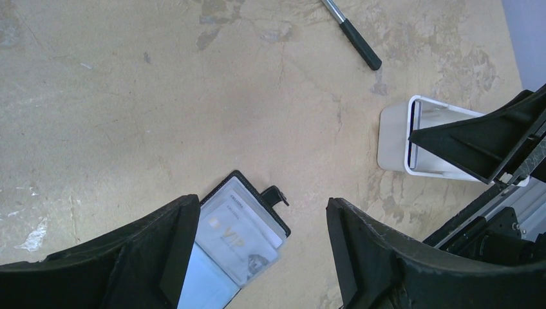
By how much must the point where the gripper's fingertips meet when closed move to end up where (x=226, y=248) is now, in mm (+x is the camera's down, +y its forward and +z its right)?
(72, 142, -45)

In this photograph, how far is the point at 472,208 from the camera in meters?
0.479

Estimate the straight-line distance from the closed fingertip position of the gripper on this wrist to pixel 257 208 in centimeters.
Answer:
16.5

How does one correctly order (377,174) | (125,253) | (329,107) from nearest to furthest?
(125,253)
(329,107)
(377,174)

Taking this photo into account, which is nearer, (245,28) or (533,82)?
(245,28)

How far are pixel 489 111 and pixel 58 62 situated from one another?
63.8 cm

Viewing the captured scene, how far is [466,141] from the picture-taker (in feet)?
0.856

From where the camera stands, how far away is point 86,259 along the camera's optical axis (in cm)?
6.7

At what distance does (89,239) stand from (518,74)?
746mm

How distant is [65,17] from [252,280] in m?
0.315

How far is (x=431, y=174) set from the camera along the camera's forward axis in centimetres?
34.8

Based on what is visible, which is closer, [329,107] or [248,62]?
[248,62]

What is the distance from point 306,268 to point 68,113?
308 millimetres

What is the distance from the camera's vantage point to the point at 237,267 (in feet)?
0.972

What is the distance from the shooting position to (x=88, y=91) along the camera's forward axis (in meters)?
0.257

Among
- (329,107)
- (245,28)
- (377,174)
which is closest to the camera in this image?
(245,28)

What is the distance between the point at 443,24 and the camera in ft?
1.485

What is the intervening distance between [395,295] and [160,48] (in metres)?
0.297

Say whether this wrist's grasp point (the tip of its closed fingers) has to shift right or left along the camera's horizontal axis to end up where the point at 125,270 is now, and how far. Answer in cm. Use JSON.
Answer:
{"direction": "left", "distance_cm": 3.5}

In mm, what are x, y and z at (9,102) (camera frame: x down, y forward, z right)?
(-46, 235, -228)

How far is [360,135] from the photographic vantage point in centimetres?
38.3

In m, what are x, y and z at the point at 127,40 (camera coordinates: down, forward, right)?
(-0.113, 0.270, -0.146)

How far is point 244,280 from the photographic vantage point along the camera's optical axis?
30.1cm

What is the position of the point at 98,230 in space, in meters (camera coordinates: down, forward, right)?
(0.070, 0.260, -0.169)

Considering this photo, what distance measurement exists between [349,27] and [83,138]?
0.331m

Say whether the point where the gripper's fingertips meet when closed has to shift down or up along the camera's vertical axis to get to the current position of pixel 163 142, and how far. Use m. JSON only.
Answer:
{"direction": "up", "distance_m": 0.038}

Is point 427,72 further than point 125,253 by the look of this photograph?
Yes
